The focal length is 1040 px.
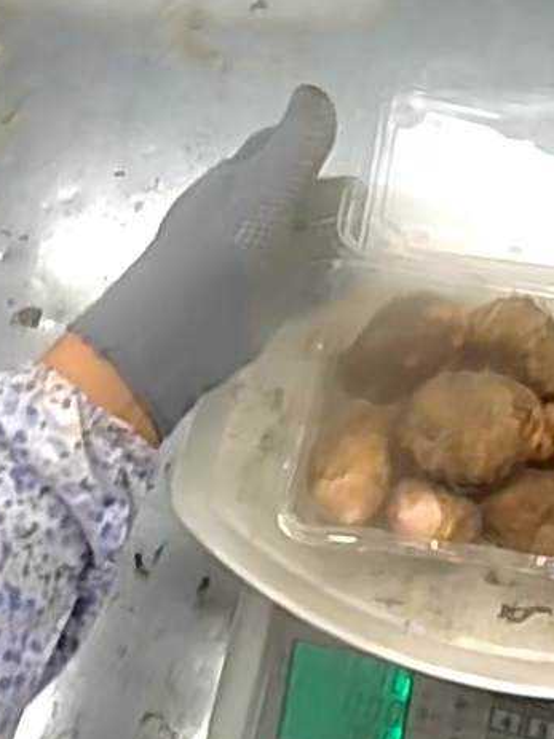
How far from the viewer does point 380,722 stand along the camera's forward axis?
509mm

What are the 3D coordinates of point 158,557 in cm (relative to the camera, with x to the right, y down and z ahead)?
(-6.4, 10.1, 59.5)

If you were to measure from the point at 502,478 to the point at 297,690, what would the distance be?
15.9cm

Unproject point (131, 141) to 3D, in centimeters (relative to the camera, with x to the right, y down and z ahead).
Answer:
(-9.9, -15.8, 71.0)

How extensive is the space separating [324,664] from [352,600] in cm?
5.9

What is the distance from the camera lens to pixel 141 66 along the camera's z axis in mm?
739

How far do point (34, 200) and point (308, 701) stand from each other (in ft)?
1.194

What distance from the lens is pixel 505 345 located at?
0.440 meters

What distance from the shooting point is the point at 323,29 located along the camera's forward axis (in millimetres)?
752

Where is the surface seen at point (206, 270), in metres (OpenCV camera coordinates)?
(-0.026, -0.038, 0.389)

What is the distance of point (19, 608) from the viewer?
366mm

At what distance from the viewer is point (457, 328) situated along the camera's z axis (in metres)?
0.447

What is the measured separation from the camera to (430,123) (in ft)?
1.738

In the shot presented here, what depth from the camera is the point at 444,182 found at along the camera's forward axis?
521 mm

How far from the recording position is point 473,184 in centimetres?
52.0
